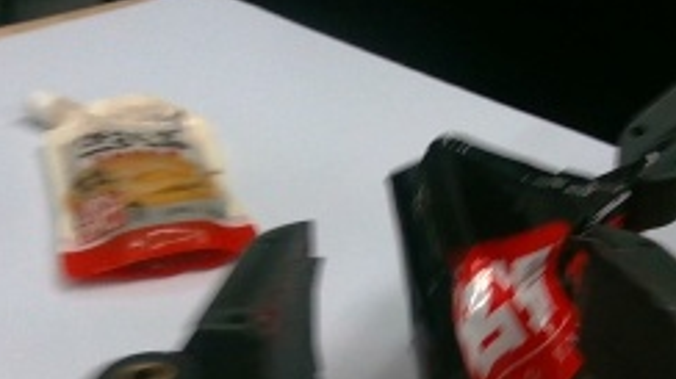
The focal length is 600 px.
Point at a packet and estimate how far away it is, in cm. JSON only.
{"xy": [150, 219], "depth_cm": 29.1}
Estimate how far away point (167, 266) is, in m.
0.293
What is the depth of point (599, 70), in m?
1.044
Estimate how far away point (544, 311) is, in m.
0.117
